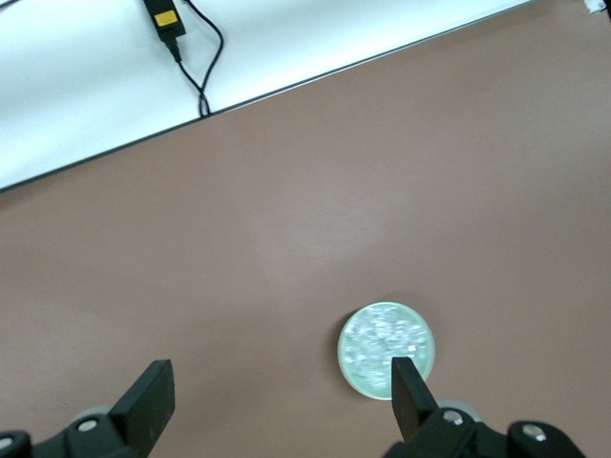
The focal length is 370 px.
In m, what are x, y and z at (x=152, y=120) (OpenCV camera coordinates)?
(-0.249, -0.176, 0.589)

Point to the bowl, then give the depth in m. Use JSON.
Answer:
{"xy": [387, 348], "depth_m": 0.541}

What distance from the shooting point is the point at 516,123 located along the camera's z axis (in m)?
0.641

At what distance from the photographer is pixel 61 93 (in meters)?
0.571

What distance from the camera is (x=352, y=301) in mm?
577

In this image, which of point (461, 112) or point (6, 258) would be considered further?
point (461, 112)

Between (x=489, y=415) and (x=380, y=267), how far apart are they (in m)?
0.285

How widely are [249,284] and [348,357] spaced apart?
0.182 meters

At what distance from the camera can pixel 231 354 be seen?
1.809 feet

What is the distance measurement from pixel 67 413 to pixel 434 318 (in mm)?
562

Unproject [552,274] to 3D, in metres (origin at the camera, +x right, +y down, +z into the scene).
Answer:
(0.408, 0.073, 0.610)

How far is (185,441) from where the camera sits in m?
0.530

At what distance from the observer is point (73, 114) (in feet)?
1.889

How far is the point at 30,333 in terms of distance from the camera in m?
0.532

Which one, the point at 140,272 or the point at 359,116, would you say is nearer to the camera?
the point at 140,272

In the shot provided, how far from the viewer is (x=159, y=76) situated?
0.591 m

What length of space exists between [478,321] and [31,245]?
70.0 cm

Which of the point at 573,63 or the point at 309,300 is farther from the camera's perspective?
the point at 573,63
